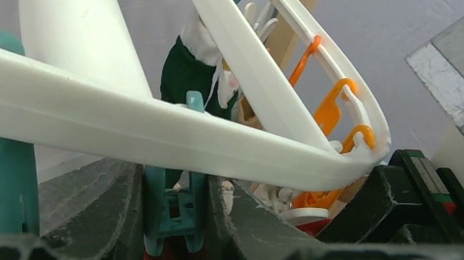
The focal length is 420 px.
**Question:** How long is a straight line from the fingertips to the teal clip near column 173, row 205? Round it. Tell me briefly.
**Answer:** It measures 1 inch.

